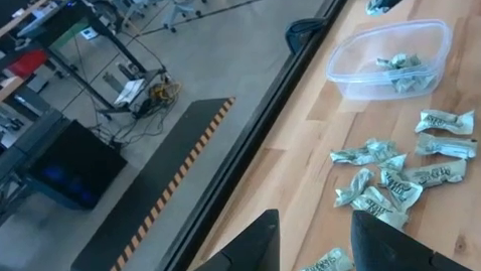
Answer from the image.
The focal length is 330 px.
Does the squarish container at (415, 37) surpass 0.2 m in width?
no
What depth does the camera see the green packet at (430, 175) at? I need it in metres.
0.311 m
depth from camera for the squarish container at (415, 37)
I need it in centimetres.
43.1 cm
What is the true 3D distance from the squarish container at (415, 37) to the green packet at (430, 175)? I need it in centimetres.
21.9 cm
